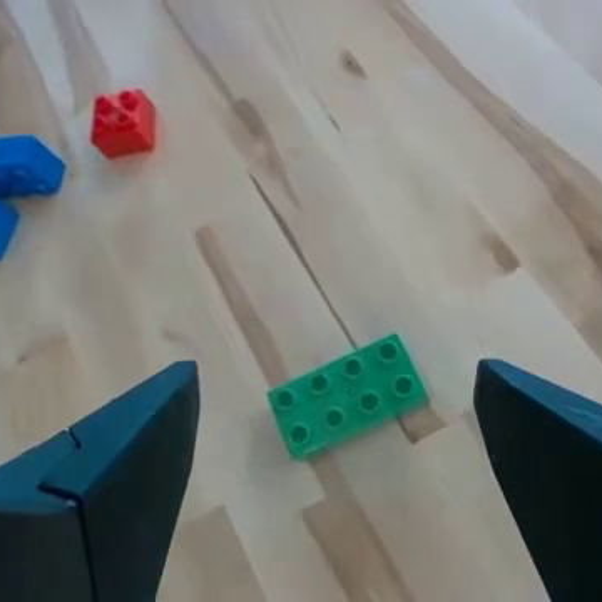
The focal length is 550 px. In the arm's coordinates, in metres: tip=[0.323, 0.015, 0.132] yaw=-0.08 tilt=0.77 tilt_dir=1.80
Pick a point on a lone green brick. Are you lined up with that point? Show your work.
Lone green brick: pixel (350, 397)
Going straight down, the gripper lands at: (418, 452)
Offset right in the image: about -0.025 m
Offset up in the image: about 0.021 m
Image right, in the arm's axes = (cos(yaw), sin(yaw)) = (cos(-0.08), sin(-0.08)) = (0.997, -0.080)
Image up, in the arm's axes = (-sin(yaw), cos(yaw)) = (0.080, 0.997)
Move = offset right * image right + offset up * image up = -0.025 * (0.997, -0.080) + 0.021 * (0.080, 0.997) = (-0.023, 0.023) m
New position = tip + move = (0.323, 0.015) + (-0.023, 0.023) = (0.300, 0.038) m
Length of the move = sqrt((-0.023)^2 + 0.023^2) = 0.033 m
Lined up (within 0.02 m)? 0.033 >= 0.02, so no
